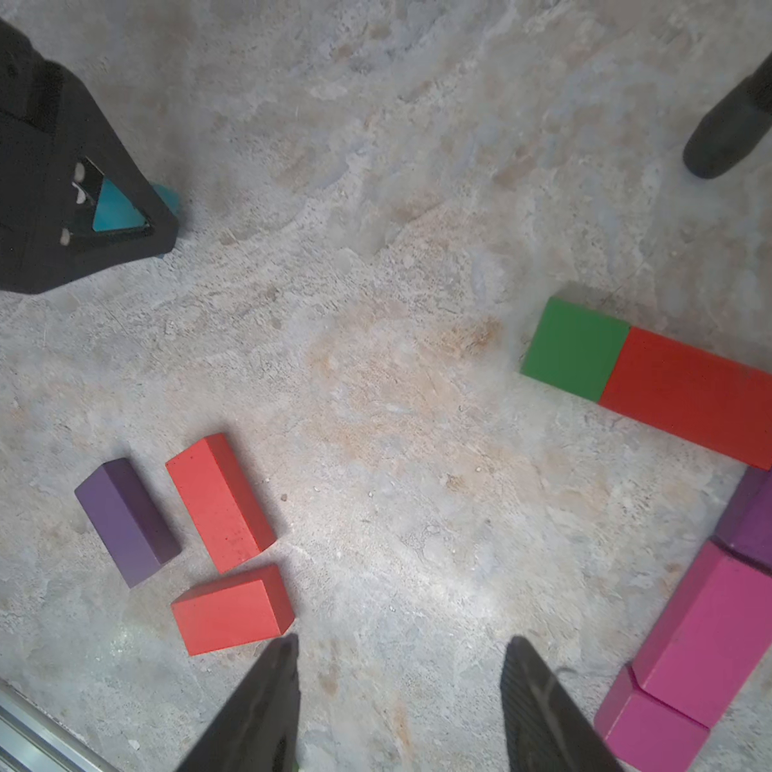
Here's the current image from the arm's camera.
Is the red block seen at (215, 491) positioned less than 9 in from the arm's fingertips? (yes/no)
Answer: Yes.
side-to-side offset of the green block seen at (579, 339) from fingertips
Give it in inches.
Answer: 2.7 in to the right.
How distant is the long magenta block seen at (734, 601) from the gripper fingertips? Give it in inches.
Answer: 5.6 in.
Would moving the gripper 7 in in its pointing direction leave it still before the green block seen at (579, 339)? (yes/no)
Answer: No.
